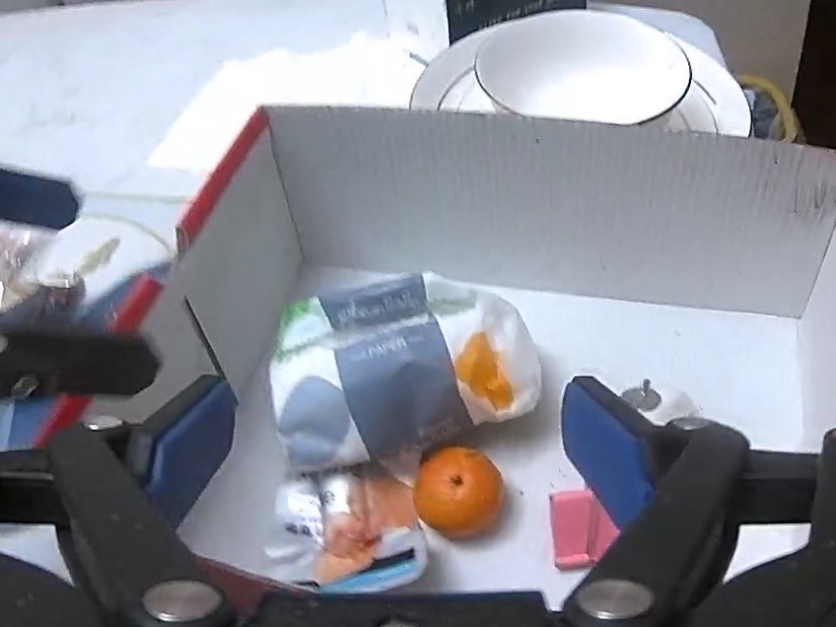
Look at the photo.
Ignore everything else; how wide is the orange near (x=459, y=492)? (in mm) That'd be about 38 mm.
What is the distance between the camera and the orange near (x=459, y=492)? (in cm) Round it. The depth is 27 cm.
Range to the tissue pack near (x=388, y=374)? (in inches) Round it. Estimated at 11 in.
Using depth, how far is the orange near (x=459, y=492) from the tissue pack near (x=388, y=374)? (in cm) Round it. It comes to 5 cm.
